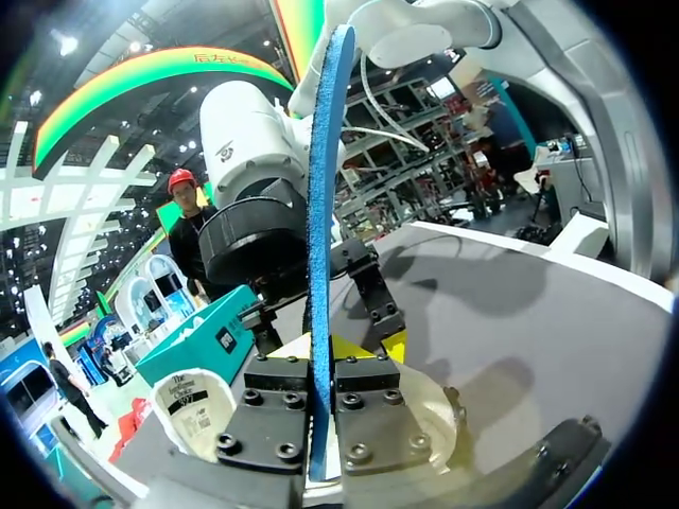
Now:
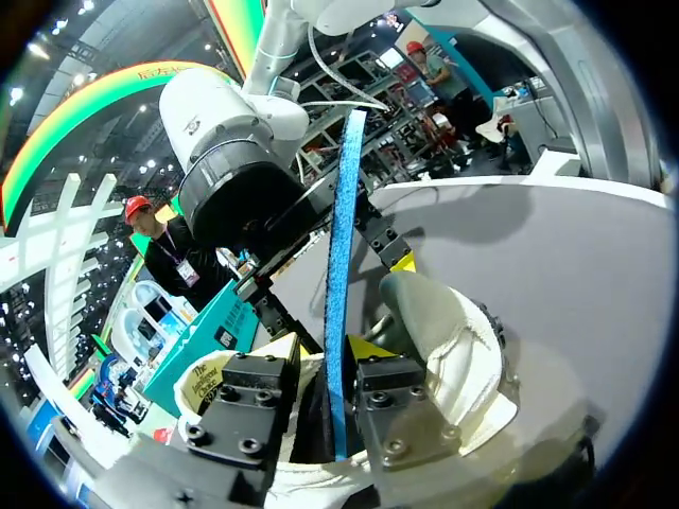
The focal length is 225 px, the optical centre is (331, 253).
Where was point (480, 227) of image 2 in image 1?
[490, 296]
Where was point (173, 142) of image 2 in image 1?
[206, 159]
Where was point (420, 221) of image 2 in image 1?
[436, 272]
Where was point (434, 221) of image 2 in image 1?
[450, 276]
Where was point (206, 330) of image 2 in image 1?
[209, 328]
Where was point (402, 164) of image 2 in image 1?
[436, 198]
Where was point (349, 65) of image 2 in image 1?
[401, 89]
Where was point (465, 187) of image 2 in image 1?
[488, 246]
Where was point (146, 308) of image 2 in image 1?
[157, 281]
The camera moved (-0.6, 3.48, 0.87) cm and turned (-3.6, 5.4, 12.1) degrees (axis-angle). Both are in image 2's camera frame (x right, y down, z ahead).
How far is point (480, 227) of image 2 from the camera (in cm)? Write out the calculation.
Same point in image 1: (490, 296)
Lens distortion: too large to triangulate
Depth by eye ≈ 26.2 cm
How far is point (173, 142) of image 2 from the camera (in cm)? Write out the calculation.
Same point in image 1: (206, 159)
Lens distortion: too large to triangulate
Depth by eye ≈ 16.6 cm
